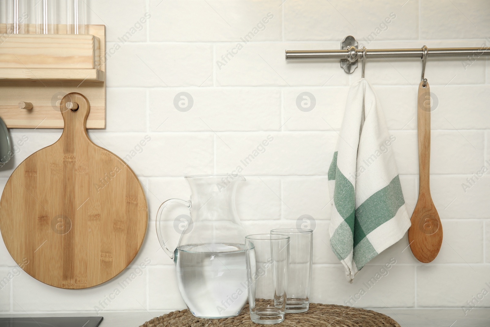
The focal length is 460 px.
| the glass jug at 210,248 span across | 0.151m. |
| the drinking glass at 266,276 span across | 0.072m. |
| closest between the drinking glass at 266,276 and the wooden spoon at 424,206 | The drinking glass. |
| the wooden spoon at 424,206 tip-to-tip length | 0.374m. |
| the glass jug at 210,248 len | 0.268m. |
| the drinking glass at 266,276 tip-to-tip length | 0.159m. |
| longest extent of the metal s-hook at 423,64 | 0.084m. |
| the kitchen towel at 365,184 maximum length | 0.397m. |
